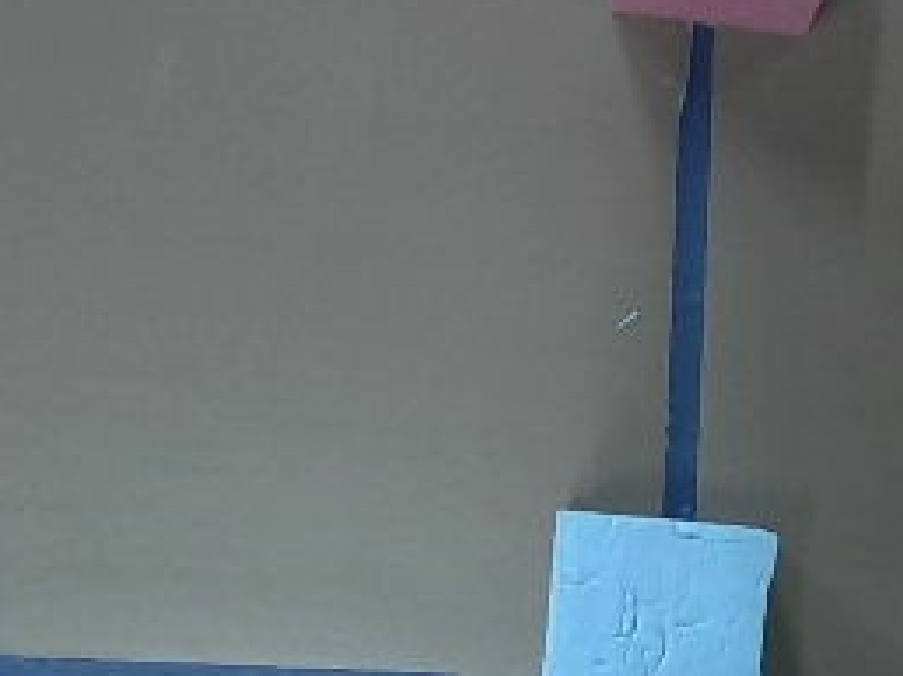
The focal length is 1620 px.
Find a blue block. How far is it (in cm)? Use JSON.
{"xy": [659, 600], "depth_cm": 42.8}
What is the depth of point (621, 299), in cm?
48.4
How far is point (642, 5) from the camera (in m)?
0.47
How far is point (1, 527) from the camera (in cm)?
48.5
